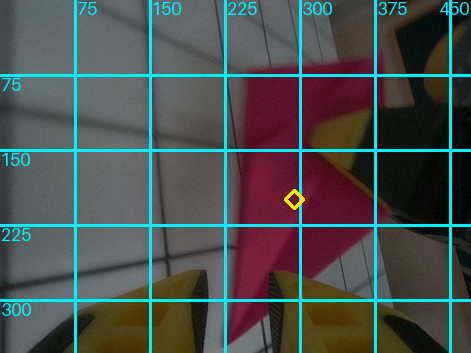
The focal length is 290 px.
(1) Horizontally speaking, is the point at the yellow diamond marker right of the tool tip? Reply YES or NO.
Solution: YES
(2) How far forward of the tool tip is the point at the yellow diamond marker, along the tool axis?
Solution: 9.0 centimetres
